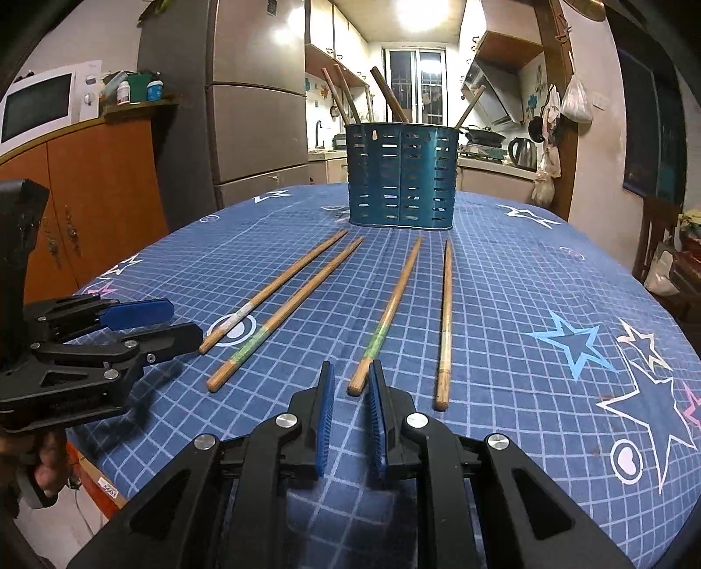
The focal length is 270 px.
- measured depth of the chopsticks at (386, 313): 6.9in
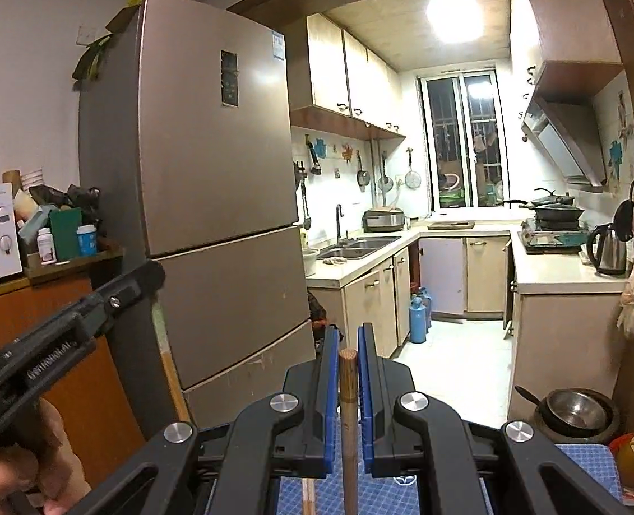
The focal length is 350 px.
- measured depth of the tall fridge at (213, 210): 34.8in
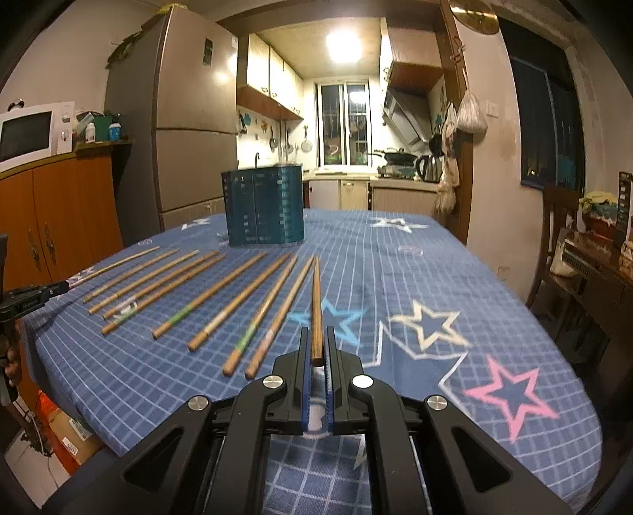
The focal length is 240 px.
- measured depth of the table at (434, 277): 10.9in
